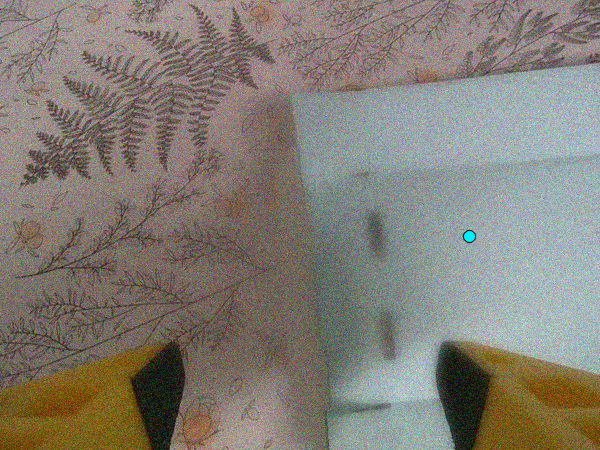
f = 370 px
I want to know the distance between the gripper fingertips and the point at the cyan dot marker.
0.115m
